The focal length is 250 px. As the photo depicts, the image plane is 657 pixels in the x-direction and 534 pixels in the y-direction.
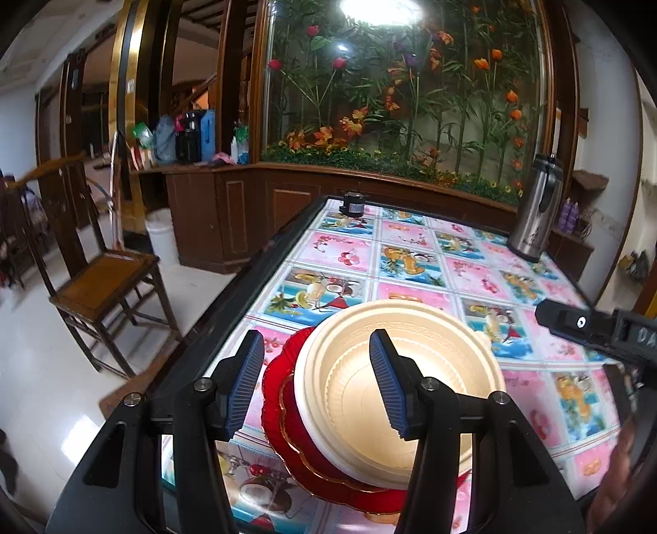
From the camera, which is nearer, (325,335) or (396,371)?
(396,371)

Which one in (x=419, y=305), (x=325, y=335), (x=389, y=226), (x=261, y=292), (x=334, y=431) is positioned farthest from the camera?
(x=389, y=226)

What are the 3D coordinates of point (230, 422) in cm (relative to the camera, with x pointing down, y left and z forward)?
(4.6, 2.6, 6.3)

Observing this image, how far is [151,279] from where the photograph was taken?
936 mm

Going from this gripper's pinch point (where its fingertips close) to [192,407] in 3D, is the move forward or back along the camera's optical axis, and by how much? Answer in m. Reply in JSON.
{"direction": "back", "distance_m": 0.069}

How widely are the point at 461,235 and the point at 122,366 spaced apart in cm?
120.6

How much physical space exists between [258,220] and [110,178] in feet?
4.287

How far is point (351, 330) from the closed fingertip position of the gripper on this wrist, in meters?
0.058

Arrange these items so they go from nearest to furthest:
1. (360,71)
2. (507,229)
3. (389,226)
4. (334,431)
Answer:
(334,431) → (389,226) → (360,71) → (507,229)

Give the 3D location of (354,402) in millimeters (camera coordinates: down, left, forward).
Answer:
(90, -26, 153)

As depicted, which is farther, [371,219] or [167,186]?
[167,186]

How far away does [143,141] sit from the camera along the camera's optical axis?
1322mm

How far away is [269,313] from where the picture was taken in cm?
32.6

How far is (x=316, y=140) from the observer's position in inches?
51.55

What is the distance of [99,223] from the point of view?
2.236 metres

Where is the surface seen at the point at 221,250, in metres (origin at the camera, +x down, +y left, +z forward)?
(-0.124, 0.616, 1.566)

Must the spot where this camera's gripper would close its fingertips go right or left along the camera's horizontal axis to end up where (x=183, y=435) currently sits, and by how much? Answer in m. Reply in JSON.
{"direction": "left", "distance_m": 0.035}

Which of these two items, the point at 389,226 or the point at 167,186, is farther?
the point at 167,186

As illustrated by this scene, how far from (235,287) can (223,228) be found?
4.165 ft

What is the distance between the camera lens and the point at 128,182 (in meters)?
1.546

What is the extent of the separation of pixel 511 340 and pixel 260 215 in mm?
1499

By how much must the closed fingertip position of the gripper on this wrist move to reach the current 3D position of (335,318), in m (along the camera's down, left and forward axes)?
(0.000, -0.015, 0.050)

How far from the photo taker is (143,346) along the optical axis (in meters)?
1.029

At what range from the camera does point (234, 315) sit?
1.034ft

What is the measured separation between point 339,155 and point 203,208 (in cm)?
88.9

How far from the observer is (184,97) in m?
1.512
